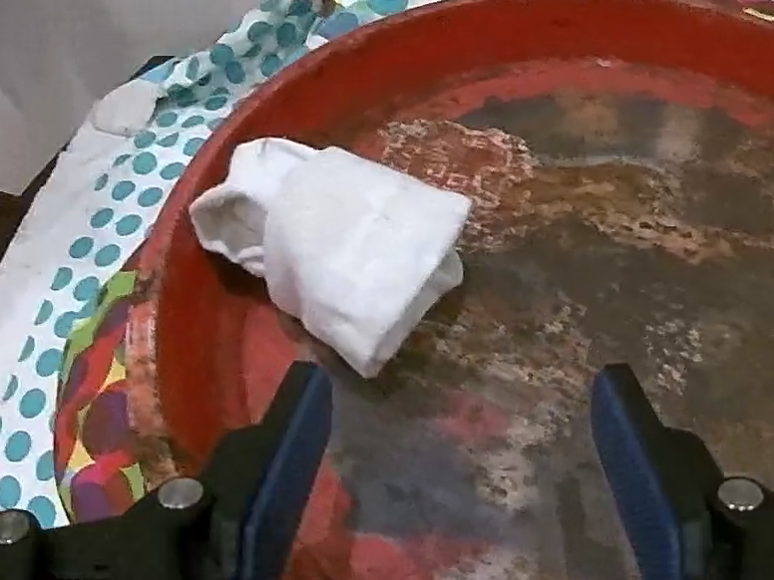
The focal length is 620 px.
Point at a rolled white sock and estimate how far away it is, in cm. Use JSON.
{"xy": [339, 244], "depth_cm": 16.8}
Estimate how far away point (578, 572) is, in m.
0.139
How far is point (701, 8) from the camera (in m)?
0.284
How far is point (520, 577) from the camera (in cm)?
13.9
